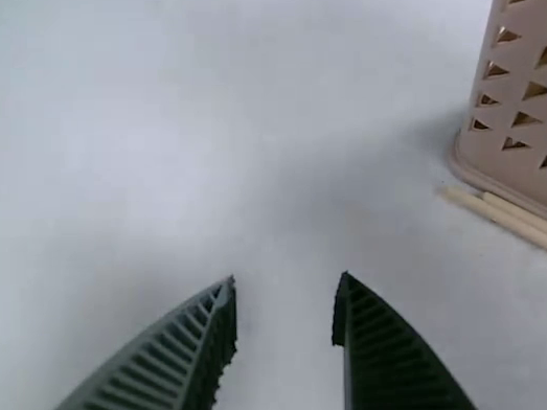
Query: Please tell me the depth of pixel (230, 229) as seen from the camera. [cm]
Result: 23.1
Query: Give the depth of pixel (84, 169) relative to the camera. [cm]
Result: 26.7
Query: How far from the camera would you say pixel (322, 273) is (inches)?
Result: 8.3
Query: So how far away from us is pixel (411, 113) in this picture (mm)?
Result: 239
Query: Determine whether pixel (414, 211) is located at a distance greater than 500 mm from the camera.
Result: no
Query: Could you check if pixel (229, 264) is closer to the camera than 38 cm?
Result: yes
